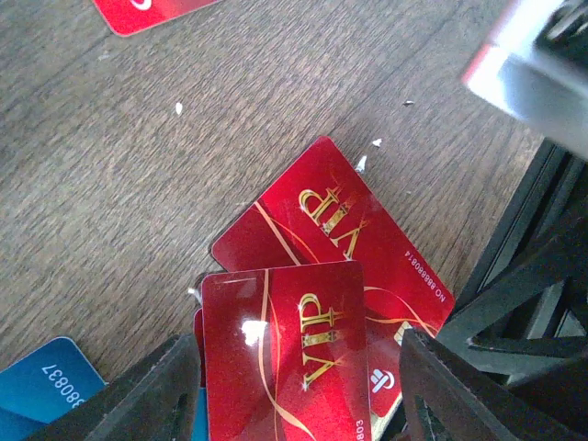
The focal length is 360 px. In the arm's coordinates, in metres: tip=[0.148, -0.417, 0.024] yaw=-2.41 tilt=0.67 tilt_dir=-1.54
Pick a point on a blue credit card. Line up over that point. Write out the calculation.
Blue credit card: pixel (46, 385)
Spot straight below the gripper: (277, 341)
Gap right in the picture ≈ -0.059 m
Gap up in the picture ≈ -0.002 m
Picture right, in the arm's axes = (cos(yaw), sin(yaw)) = (cos(-2.41), sin(-2.41)) = (-0.744, -0.668)
Picture up, in the arm's axes = (-sin(yaw), cos(yaw)) = (0.668, -0.744)
Move = gap right · picture right + gap up · picture up = -0.059 · (-0.744, -0.668) + (-0.002) · (0.668, -0.744) = (0.043, 0.041) m
Target = tip + move = (0.148, -0.417) + (0.043, 0.041) = (0.191, -0.376) m
Length of the move = √(0.043² + 0.041²) = 0.059 m
Lined up before the move (within 0.02 m)? 0.059 ≥ 0.02, so no
